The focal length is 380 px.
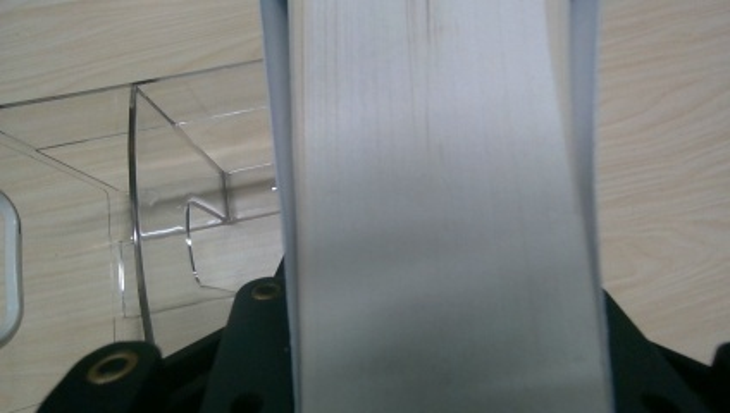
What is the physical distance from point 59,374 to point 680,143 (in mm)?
513

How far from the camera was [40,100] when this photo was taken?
17.7 cm

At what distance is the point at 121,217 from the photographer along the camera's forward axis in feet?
0.95

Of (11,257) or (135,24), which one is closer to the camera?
(11,257)

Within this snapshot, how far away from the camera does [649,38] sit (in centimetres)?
33.8

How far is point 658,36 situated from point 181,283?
1.513ft

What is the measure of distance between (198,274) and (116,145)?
131mm

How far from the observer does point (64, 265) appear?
279mm

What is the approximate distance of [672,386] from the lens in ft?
0.20

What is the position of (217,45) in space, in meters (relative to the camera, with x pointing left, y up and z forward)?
(0.133, 0.146, 0.335)

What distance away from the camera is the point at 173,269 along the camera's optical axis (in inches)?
11.06

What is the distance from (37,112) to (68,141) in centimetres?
2.9

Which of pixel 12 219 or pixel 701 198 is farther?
pixel 701 198

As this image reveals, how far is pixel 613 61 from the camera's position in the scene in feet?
1.09

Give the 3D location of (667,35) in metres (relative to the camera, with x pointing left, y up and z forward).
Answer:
(-0.276, 0.157, 0.339)

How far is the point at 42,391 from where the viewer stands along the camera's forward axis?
0.26 m
